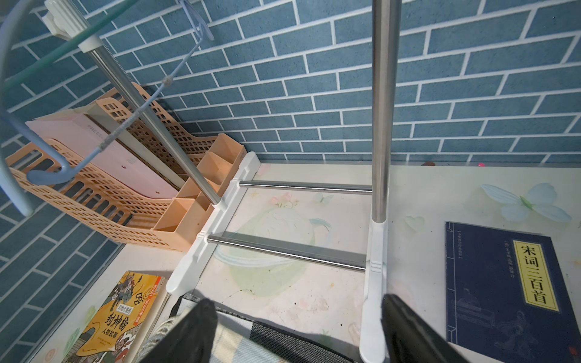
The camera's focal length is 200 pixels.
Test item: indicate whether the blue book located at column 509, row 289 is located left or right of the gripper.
Right.
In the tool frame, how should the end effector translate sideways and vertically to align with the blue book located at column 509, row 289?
Right 31.0 cm, then down 16.4 cm.
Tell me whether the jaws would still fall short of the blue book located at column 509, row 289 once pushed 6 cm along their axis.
Yes.
